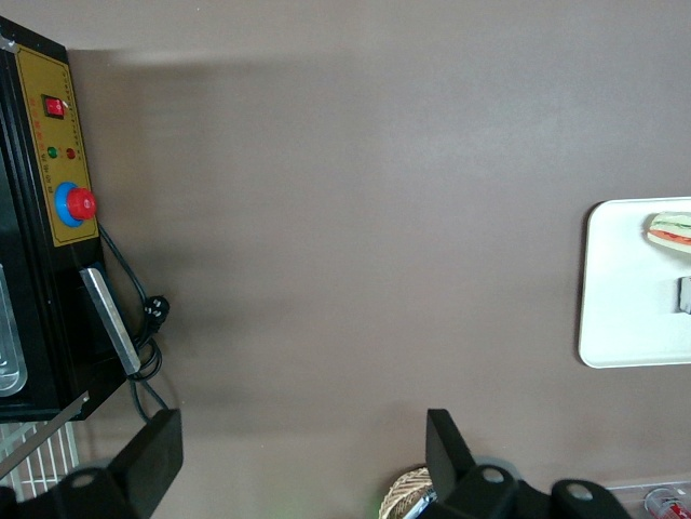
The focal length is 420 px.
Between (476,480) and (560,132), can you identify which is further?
(560,132)

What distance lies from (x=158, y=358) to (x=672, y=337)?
2.599ft

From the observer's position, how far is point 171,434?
127mm

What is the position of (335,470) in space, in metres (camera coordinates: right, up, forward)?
(-0.022, -0.337, 0.684)

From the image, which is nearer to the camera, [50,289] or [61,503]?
[61,503]

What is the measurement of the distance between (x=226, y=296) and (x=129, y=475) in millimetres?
535

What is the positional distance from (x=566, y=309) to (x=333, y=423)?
403 millimetres

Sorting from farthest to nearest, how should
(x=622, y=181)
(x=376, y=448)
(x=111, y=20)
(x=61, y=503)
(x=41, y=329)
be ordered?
(x=376, y=448), (x=622, y=181), (x=111, y=20), (x=41, y=329), (x=61, y=503)

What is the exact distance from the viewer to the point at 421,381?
0.656 metres

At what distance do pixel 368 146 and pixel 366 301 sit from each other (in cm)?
22.3

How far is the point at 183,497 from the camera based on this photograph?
688mm

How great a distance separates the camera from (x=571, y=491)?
0.089 meters

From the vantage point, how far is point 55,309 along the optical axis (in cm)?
48.1

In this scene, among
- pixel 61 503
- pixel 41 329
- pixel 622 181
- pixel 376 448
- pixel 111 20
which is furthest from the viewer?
pixel 376 448

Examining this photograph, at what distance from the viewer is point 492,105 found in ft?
1.877

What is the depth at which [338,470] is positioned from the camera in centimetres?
68.4

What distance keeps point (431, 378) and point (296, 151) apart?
1.306ft

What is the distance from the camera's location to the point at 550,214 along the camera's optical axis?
0.604 metres

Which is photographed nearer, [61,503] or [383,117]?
[61,503]

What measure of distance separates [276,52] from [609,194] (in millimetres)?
507

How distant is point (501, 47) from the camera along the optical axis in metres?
0.557

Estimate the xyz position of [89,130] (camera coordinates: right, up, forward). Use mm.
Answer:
(-352, 183, 565)

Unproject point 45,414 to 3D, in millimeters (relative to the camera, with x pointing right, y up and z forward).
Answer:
(-350, -173, 482)
